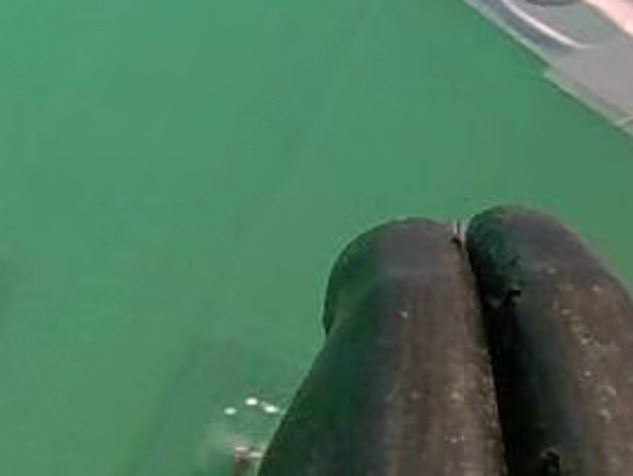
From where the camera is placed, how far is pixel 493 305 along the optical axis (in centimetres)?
7.6

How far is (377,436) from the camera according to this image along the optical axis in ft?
0.20

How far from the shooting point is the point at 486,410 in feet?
0.21

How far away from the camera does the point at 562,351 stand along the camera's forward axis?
0.222ft

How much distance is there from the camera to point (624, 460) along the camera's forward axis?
0.06m

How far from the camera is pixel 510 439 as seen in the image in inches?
2.59

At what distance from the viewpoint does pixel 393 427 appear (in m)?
0.06

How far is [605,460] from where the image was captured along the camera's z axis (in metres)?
0.06

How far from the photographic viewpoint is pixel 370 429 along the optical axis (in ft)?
0.20
